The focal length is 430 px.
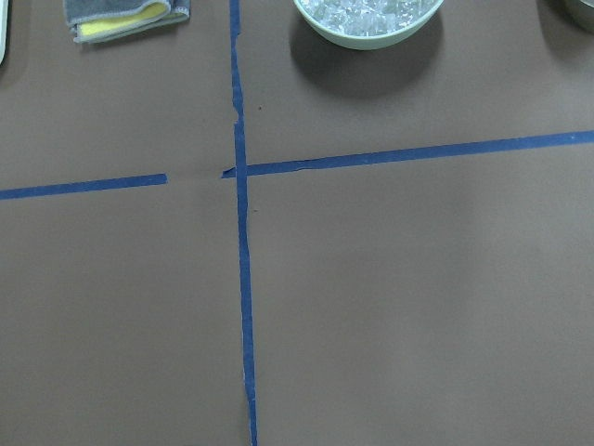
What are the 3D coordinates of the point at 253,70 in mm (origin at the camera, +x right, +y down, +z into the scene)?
(-41, -142, 402)

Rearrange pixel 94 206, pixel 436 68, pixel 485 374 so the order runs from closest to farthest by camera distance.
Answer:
pixel 485 374
pixel 436 68
pixel 94 206

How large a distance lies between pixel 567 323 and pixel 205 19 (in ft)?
1.371

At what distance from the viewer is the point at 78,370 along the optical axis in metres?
0.398

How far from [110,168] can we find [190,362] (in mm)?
198

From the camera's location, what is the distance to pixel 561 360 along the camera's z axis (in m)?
0.340

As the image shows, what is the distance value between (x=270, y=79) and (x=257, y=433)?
316mm

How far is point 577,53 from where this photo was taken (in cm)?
36.1

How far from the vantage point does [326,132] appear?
38.6cm

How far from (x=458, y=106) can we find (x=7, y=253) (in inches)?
17.55

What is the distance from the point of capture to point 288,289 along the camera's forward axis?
377 millimetres

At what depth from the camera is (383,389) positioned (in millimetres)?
357

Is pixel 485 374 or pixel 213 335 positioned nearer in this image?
pixel 485 374

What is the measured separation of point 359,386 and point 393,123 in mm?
228

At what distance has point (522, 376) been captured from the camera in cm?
34.3

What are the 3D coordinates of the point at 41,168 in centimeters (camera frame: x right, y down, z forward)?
(-25.4, -5.2, 42.4)

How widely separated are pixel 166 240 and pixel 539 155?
334mm

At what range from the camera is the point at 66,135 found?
0.424m

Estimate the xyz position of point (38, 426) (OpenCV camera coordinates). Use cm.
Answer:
(-24.2, 19.2, 39.8)

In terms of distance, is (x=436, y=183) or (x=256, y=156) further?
(x=256, y=156)

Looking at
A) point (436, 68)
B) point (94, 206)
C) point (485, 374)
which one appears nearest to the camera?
point (485, 374)

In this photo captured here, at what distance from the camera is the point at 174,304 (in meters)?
0.391

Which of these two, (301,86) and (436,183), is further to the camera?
(301,86)
